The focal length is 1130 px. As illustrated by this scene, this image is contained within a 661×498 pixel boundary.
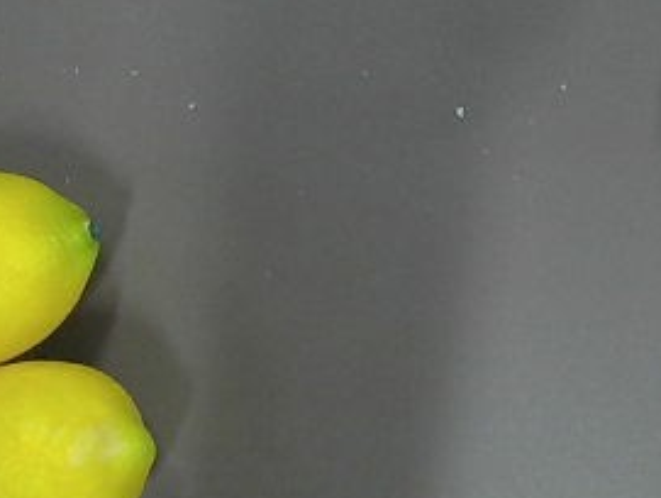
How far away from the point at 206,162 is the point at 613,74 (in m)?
0.15

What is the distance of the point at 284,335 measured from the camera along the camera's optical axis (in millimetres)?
409

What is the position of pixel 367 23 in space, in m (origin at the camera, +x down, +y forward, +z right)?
(-0.080, 0.398, 0.013)

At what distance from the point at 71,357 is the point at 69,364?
0.04 m

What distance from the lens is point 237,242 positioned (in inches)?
16.25

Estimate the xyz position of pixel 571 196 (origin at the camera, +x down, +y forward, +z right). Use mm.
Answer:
(-18, 381, 83)

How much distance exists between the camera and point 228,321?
1.360 feet

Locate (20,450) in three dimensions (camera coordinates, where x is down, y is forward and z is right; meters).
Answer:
(0.062, 0.370, -0.095)

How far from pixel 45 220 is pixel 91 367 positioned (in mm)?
52

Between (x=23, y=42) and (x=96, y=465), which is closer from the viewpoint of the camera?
(x=96, y=465)

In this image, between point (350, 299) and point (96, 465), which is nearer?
point (96, 465)

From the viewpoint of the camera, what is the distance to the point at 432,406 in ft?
1.30

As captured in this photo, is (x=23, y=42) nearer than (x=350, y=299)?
No

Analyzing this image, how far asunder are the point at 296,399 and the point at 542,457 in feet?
0.29

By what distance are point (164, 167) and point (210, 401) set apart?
0.09 meters

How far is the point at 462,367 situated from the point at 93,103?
0.540 feet

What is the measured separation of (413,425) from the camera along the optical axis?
1.306 ft

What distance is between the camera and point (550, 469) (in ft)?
1.27

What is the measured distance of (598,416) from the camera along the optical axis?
38.1cm

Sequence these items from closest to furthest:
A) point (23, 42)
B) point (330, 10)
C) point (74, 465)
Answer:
point (74, 465), point (330, 10), point (23, 42)

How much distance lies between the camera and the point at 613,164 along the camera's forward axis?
1.237 feet

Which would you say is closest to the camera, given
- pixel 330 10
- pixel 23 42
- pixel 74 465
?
pixel 74 465

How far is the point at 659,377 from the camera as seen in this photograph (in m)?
0.38
